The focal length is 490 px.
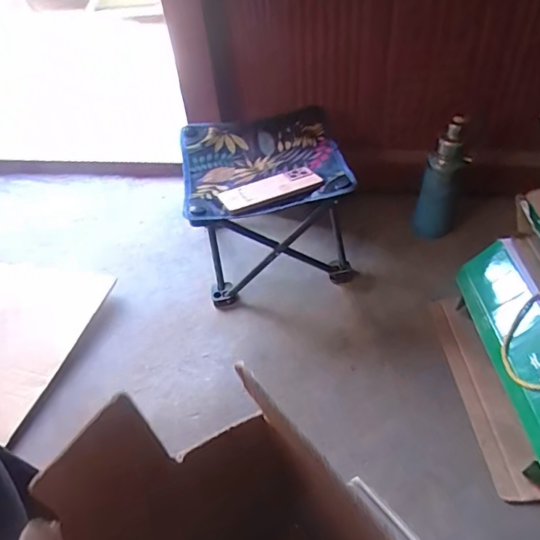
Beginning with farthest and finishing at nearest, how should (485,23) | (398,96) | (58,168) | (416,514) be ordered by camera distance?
(58,168), (398,96), (485,23), (416,514)

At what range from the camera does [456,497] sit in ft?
2.081

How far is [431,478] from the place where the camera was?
0.656m

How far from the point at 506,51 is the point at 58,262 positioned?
942 mm

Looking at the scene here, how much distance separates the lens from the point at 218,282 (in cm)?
91.3

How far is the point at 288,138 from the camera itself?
89.0 centimetres

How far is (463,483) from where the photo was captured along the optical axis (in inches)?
25.41

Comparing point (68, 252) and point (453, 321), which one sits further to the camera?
point (68, 252)

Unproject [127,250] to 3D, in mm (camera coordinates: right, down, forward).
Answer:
(-299, -40, 1021)

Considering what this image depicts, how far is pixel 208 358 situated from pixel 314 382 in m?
0.185

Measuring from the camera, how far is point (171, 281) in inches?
37.56

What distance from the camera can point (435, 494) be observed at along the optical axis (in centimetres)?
64.0

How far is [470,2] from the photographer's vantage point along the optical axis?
801 millimetres

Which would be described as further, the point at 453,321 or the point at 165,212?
the point at 165,212

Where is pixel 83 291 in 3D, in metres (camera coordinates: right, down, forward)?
(-0.342, 0.039, 0.895)

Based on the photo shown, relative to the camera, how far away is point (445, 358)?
769 mm

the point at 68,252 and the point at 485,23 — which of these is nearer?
the point at 485,23

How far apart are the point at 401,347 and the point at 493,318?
0.149 metres

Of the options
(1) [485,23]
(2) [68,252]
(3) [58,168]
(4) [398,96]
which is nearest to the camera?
(1) [485,23]

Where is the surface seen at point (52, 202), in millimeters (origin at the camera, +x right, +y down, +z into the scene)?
(-492, -152, 1103)

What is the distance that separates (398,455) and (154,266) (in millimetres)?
575

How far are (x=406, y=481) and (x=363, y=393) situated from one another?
136mm

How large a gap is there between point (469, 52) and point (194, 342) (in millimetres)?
698
